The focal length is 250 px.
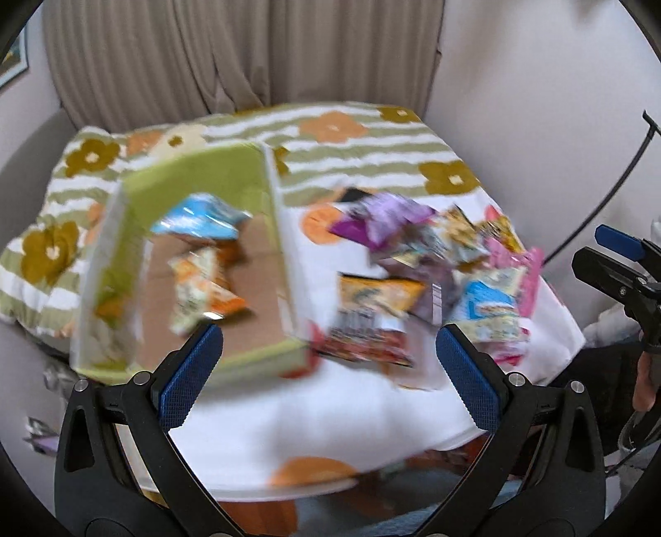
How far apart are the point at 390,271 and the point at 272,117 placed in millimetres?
1059

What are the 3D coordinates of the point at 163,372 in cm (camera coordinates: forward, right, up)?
(6.6, -5.7, -4.0)

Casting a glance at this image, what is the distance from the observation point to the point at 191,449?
19.5cm

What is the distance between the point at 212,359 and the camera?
0.092 m

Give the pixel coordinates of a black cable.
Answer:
(625, 173)

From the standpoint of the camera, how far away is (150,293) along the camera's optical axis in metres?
0.307

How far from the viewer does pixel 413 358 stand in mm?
259

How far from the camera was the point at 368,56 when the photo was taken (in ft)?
3.621

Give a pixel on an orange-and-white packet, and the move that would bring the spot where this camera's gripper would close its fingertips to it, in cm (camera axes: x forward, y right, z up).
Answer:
(203, 289), offset (15.0, -15.5, -0.9)

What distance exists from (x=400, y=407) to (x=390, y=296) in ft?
0.441

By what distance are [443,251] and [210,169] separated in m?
0.371

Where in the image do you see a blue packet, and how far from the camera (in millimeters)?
(203,221), 297 millimeters

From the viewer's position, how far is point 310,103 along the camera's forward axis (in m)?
1.149

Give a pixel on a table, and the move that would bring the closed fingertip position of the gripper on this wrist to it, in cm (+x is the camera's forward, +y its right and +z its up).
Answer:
(331, 413), offset (11.2, 0.1, -14.3)

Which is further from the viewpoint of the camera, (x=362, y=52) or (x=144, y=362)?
(x=362, y=52)

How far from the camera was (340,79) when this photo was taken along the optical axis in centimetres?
121.0

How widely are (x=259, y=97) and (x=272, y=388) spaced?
55.31 inches

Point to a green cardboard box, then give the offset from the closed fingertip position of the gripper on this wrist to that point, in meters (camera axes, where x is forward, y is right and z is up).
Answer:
(136, 264), offset (0.200, -0.319, 0.017)

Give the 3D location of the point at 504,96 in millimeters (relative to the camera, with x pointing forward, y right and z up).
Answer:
(742, 749, 678)

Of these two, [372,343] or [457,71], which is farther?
[457,71]

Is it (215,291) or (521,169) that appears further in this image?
(521,169)

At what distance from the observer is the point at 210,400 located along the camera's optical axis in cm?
23.9
